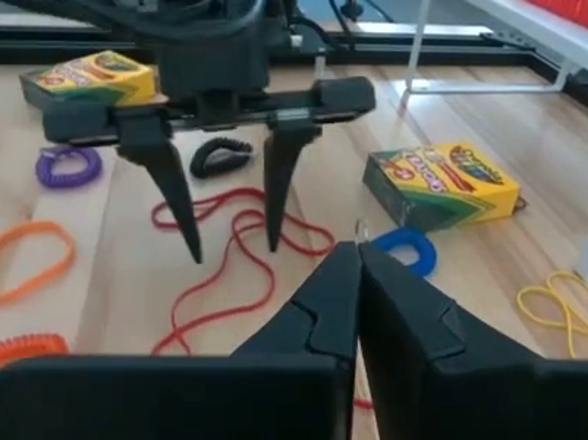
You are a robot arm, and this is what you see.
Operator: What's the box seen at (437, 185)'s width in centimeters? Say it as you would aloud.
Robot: eleven centimetres
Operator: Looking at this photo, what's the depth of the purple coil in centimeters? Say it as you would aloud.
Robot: thirty-five centimetres
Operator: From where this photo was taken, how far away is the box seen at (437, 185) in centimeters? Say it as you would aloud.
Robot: thirty-five centimetres
